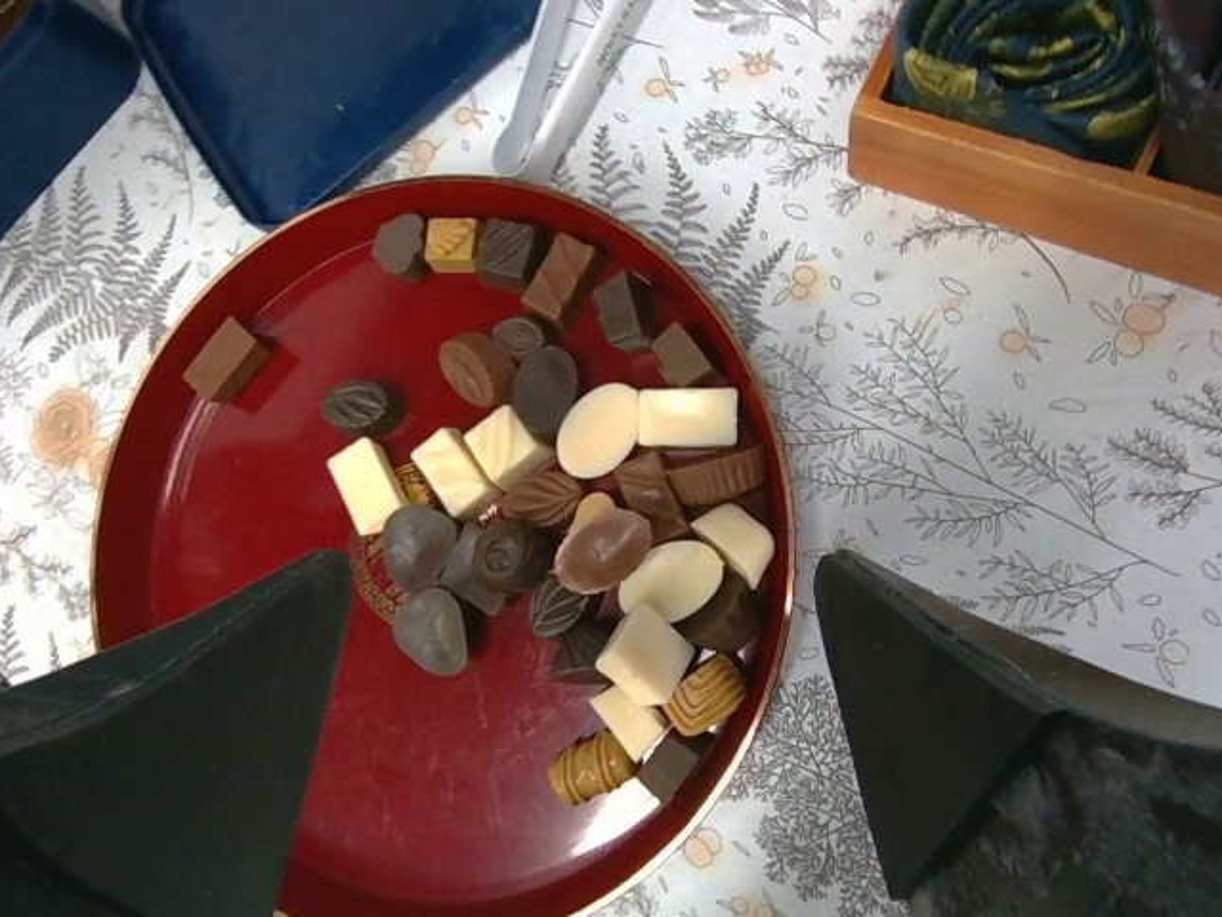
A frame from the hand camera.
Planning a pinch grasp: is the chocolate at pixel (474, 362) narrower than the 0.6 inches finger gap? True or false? False.
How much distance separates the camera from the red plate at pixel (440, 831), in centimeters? That's 32.6 centimeters.
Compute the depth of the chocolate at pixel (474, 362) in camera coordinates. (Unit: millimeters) The depth is 324 millimeters.
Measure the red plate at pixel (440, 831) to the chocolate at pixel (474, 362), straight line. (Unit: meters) About 0.186 meters.
